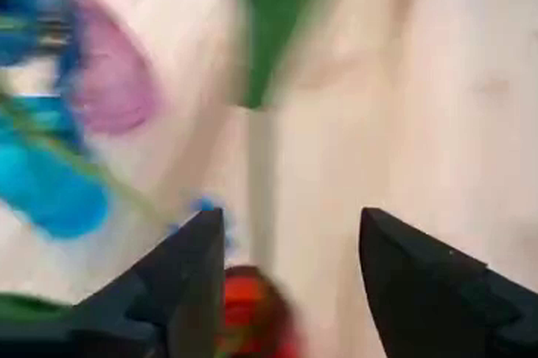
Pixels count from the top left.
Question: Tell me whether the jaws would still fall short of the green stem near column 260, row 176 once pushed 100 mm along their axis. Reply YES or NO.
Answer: YES

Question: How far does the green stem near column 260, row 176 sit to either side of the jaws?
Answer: left by 5 mm

